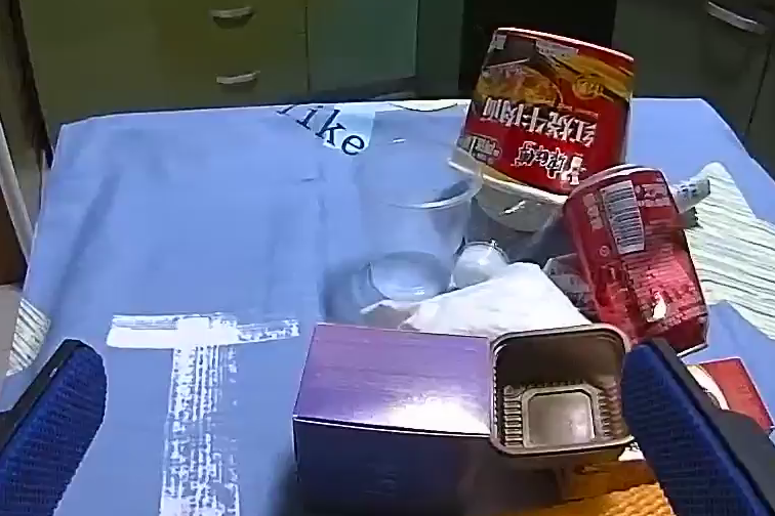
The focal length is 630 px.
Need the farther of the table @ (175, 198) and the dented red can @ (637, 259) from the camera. the table
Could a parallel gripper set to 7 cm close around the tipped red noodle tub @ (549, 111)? no
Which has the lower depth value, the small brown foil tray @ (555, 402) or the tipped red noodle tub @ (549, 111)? the small brown foil tray
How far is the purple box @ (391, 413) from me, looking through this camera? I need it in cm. 23.5 cm
